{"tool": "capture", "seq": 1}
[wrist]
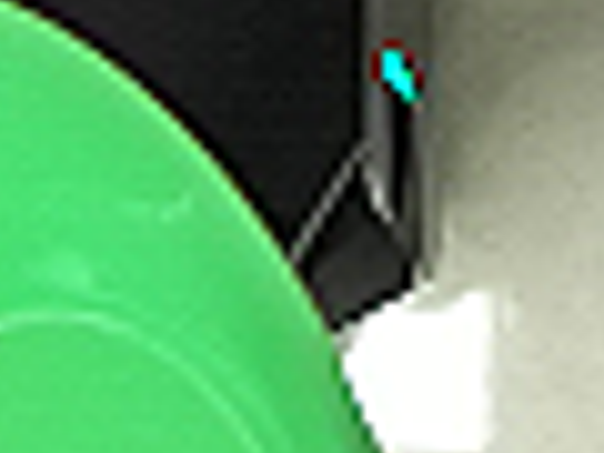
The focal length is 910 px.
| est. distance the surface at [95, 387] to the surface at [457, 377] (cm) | 61.0 |
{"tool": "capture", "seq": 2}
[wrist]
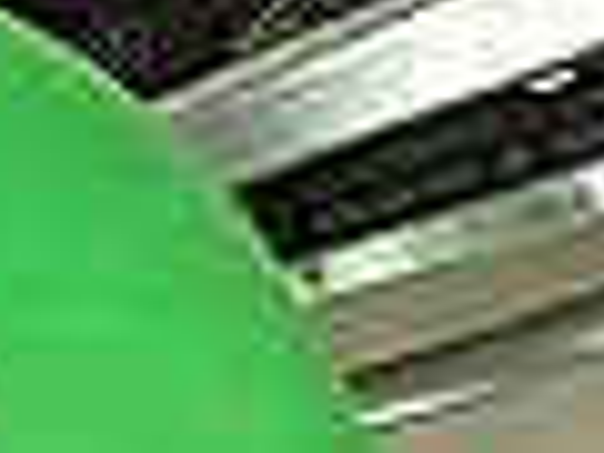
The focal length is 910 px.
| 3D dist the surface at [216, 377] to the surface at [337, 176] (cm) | 20.3 |
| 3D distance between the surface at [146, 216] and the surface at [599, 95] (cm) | 21.1 |
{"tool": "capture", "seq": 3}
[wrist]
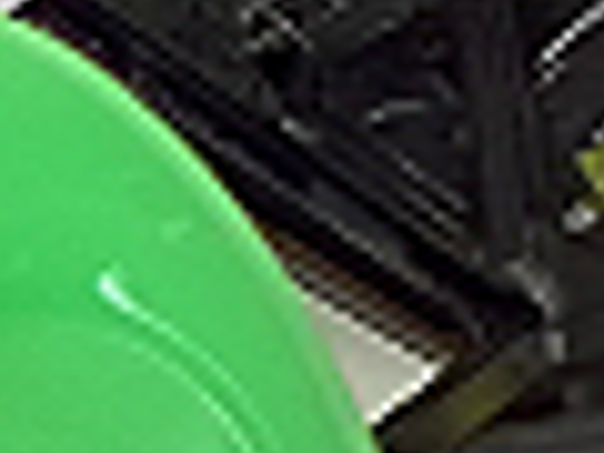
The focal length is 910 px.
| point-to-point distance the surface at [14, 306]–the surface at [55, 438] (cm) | 2.7 |
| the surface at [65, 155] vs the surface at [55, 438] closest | surface at [65, 155] |
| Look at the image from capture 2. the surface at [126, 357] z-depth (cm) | 16.6 |
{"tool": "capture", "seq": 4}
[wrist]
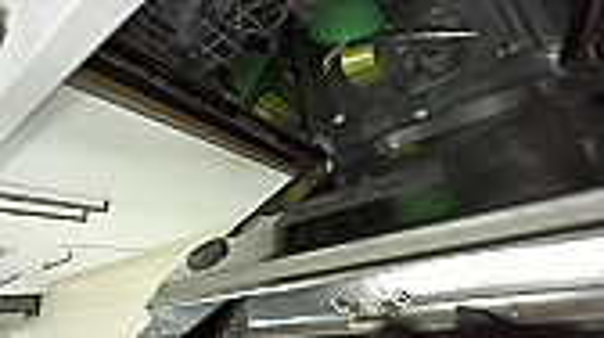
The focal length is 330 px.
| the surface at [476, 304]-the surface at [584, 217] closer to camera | surface at [584, 217] |
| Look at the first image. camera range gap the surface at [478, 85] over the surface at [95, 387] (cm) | 56.8 |
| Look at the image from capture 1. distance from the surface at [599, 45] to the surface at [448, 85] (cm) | 11.5 |
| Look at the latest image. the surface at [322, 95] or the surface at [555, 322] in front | surface at [555, 322] |
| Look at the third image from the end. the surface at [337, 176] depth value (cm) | 33.9 |
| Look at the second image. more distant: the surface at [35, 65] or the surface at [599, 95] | surface at [599, 95] |
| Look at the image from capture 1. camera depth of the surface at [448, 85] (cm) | 75.3 |
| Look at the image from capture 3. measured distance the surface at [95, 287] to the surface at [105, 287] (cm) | 0.3 |
